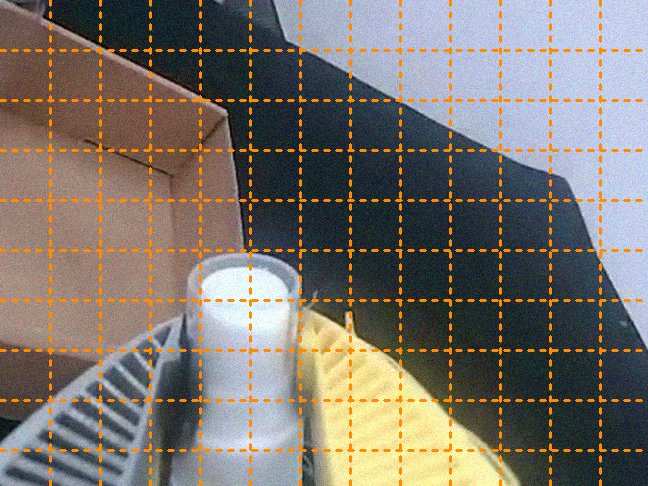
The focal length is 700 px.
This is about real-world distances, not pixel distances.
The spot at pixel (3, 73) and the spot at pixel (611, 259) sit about 26.2 inches from each other.
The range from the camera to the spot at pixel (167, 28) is 17.8 inches.
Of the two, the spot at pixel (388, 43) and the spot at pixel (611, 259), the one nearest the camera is the spot at pixel (611, 259).
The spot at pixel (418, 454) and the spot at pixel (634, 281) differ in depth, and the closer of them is the spot at pixel (418, 454).
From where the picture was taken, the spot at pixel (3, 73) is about 10.4 inches away.
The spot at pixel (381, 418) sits 4.0 inches from the camera.
